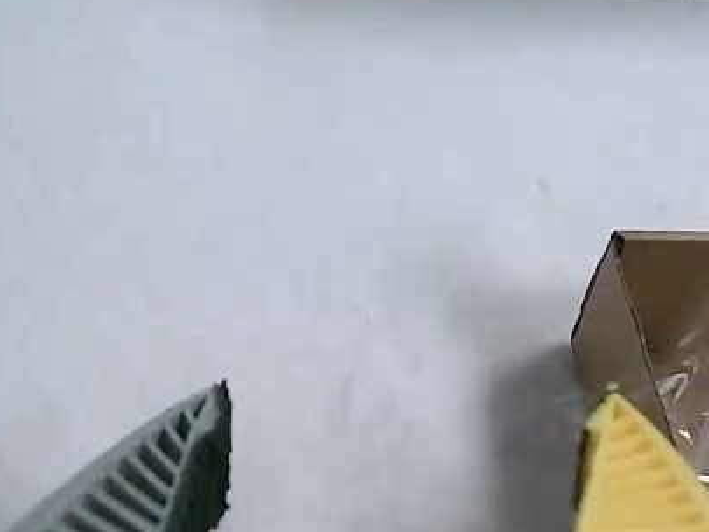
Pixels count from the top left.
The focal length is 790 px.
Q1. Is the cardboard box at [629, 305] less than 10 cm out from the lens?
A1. No.

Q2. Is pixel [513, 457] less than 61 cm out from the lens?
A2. Yes.

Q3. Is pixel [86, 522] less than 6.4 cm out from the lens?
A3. No.

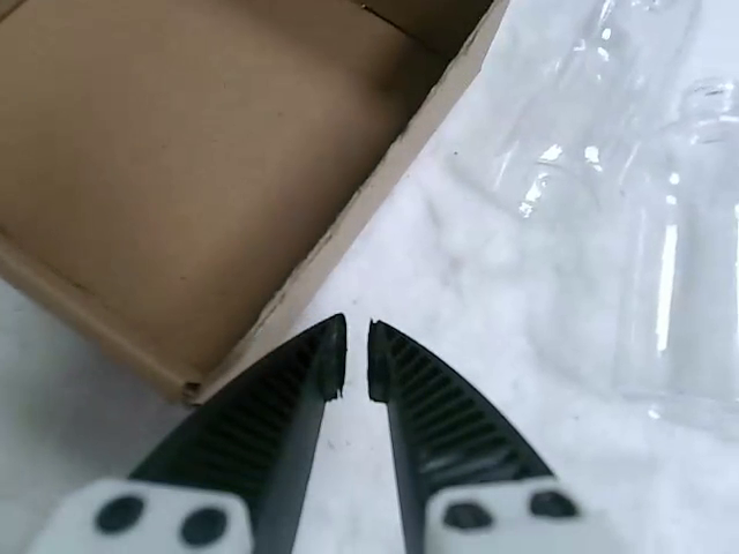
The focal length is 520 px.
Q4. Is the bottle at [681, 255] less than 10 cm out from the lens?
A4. No.

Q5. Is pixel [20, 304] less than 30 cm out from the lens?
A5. Yes.

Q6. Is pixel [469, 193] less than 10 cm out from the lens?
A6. No.

